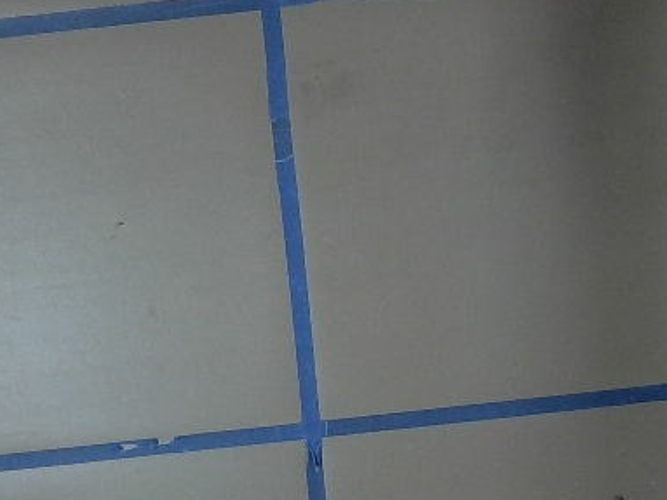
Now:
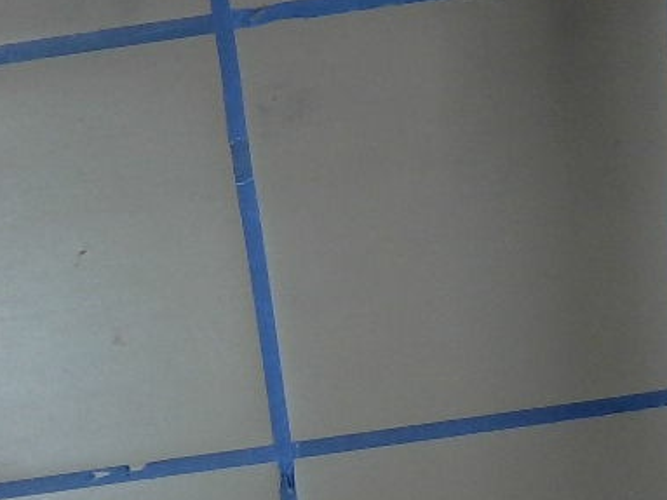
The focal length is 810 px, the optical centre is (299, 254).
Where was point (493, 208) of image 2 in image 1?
[529, 194]
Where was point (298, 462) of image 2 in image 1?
[326, 441]
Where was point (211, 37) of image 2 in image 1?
[257, 14]
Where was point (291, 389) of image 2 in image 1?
[321, 368]
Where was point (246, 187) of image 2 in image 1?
[285, 164]
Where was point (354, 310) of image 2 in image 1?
[387, 291]
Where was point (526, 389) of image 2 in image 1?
[554, 375]
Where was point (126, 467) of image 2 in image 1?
[154, 440]
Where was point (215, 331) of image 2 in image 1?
[248, 308]
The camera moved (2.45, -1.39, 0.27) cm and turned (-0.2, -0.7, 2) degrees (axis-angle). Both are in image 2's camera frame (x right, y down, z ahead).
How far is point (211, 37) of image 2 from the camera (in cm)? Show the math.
In image 1: (257, 14)
Lens distortion: small
Without the rotation = (257, 14) rotated by (0.2, 0.7, -2) degrees = (258, 13)
Shift in x = 258 - 211 = 47 px
Pixels from centre = 258 - 299 = -41 px
Depth = (focal length × move right - pixels from centre × move ahead) / shift = (810 × 2.45 - (-41) × 0.27) / 47 = (1984.5 - (-11.07)) / 47 = 1995.57 / 47 = 42.5 cm
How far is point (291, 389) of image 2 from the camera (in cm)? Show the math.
In image 1: (321, 368)
Lens distortion: small
Without the rotation = (321, 368) rotated by (0.2, 0.7, -2) degrees = (335, 364)
Shift in x = 335 - 291 = 44 px
Pixels from centre = 335 - 299 = 36 px
Depth = (focal length × move right - pixels from centre × move ahead) / shift = (810 × 2.45 - 36 × 0.27) / 44 = (1984.5 - 9.72) / 44 = 1974.78 / 44 = 44.9 cm
